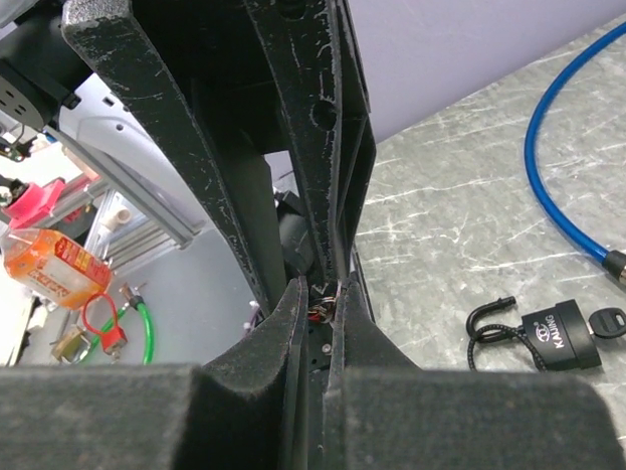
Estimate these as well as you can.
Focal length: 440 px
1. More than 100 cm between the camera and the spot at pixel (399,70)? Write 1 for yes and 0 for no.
0
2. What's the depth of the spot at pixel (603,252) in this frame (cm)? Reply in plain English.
The camera sees the spot at pixel (603,252) at a depth of 37.9 cm.
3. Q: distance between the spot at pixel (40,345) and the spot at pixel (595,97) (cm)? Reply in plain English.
The actual distance between the spot at pixel (40,345) and the spot at pixel (595,97) is close to 292.5 cm.
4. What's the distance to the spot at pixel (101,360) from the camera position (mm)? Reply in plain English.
The distance from the camera to the spot at pixel (101,360) is 695 mm.
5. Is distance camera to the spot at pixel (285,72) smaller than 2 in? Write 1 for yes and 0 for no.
0
